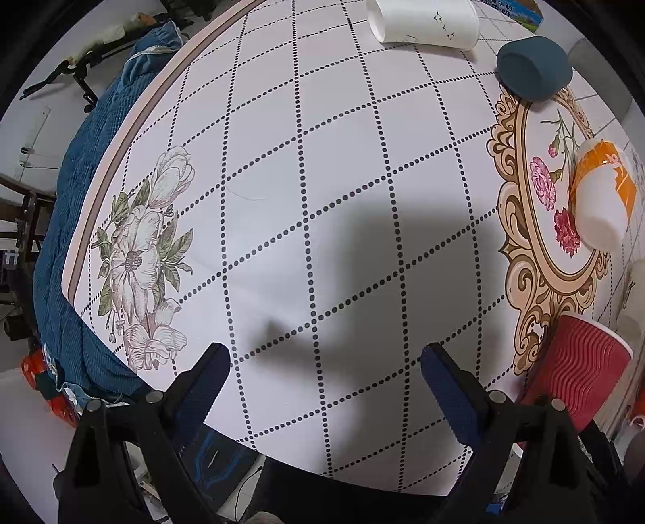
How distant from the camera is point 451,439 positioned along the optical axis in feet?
0.486

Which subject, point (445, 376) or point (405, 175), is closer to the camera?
point (445, 376)

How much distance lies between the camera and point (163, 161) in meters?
0.162

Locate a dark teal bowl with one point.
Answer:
[534, 73]

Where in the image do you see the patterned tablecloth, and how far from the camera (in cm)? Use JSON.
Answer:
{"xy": [306, 194], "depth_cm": 15.5}

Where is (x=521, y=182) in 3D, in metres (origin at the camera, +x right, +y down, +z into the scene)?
(0.164, -0.076, 0.146)

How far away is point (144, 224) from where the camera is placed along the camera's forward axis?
161mm

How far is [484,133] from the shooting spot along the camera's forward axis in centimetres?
14.8

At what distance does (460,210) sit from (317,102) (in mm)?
132

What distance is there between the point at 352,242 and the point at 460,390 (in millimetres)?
107

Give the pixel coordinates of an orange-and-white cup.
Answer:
[602, 194]

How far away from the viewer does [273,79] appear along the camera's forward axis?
0.514 ft

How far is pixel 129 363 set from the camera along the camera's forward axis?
162 millimetres

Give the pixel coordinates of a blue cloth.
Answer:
[81, 194]

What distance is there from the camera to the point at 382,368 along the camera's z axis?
5.96 inches

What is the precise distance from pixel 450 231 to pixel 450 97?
0.402 feet

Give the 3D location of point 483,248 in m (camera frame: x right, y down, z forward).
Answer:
(0.113, -0.018, 0.149)

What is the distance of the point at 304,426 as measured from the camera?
154 millimetres

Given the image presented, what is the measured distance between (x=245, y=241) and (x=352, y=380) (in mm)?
116

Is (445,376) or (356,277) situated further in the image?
(356,277)
